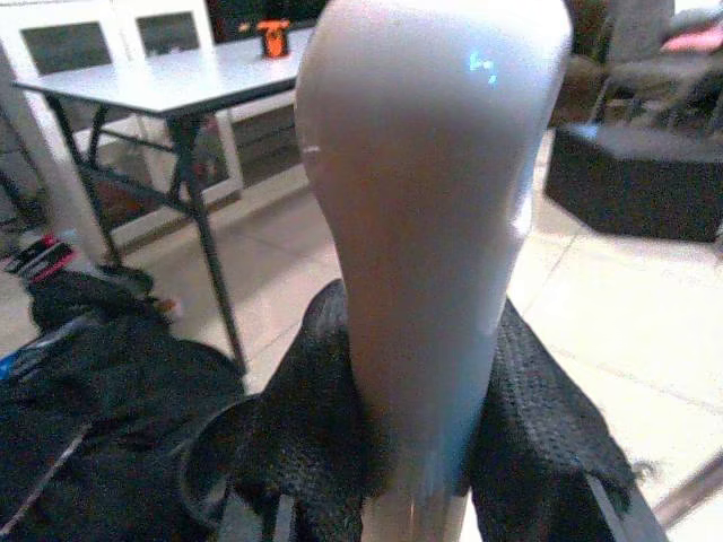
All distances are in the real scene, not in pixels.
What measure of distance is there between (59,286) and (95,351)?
0.223 meters

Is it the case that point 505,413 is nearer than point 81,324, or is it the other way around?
point 505,413

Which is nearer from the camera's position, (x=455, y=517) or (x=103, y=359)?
(x=455, y=517)

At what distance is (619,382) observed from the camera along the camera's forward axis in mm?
1020

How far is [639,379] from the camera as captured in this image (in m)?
1.024

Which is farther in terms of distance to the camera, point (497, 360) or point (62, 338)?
point (62, 338)

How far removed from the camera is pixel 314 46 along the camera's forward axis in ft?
0.215

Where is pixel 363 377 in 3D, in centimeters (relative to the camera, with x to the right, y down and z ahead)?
(0.0, 1.4, 6.4)

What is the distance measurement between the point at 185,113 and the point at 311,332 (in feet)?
2.666

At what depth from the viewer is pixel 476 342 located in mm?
58

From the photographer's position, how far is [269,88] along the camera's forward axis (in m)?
0.898

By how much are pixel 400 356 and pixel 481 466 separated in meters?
0.027

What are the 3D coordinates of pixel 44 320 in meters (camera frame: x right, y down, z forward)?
(-0.683, 0.100, 0.981)

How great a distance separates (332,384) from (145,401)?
0.823m

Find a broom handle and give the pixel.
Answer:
(424, 226)

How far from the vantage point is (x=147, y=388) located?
81.2 cm

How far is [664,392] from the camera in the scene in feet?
3.251

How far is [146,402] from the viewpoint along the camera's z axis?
2.539ft
